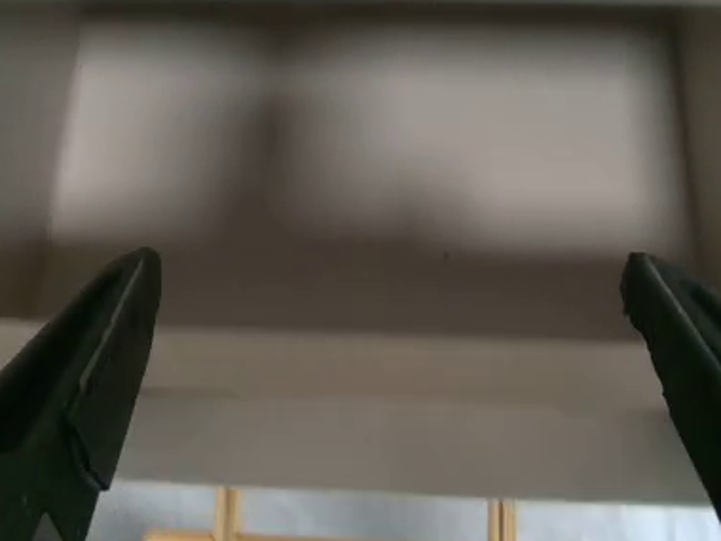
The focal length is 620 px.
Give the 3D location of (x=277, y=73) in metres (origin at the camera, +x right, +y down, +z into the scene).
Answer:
(-0.040, -0.096, 0.303)

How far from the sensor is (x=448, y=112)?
0.980 feet

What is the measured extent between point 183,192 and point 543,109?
17.6 centimetres

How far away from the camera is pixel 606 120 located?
11.64 inches

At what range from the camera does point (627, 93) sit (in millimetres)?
298

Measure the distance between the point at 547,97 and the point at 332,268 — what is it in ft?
0.431

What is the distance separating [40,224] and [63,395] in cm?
22.8

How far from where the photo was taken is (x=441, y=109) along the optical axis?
299mm

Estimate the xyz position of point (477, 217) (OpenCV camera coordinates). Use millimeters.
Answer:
(54, -24, 288)

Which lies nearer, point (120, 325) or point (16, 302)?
point (120, 325)

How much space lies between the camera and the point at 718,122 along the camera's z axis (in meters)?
0.272

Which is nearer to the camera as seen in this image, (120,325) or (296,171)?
(120,325)

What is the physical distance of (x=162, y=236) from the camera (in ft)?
0.960

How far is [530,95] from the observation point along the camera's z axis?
0.299 meters

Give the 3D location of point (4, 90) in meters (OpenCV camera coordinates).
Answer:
(-0.145, -0.073, 0.250)

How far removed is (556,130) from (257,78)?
0.146 metres

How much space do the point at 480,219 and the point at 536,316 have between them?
0.166ft

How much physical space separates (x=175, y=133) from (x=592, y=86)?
0.202 metres

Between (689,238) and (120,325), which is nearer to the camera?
(120,325)

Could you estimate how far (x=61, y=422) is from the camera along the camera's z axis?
0.084 meters

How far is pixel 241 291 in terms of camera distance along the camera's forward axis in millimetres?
283
